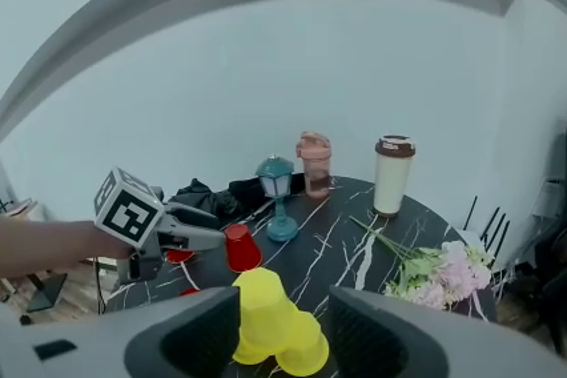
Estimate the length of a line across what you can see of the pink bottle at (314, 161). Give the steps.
True size ≈ 18.9 cm
Edges: (314, 132), (314, 197)
Size in pixels = 197 - 132 = 65 px
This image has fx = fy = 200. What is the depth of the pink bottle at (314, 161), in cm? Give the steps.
Distance = focal length · true size / size in pixels = 200 · 18.9 / 65 = 58.2 cm
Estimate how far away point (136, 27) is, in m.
0.517
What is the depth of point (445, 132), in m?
0.613
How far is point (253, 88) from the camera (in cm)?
61.9
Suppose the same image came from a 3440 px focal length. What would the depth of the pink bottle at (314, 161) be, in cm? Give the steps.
Distance = focal length · true size / size in pixels = 3440 · 18.9 / 65 = 1000.2 cm
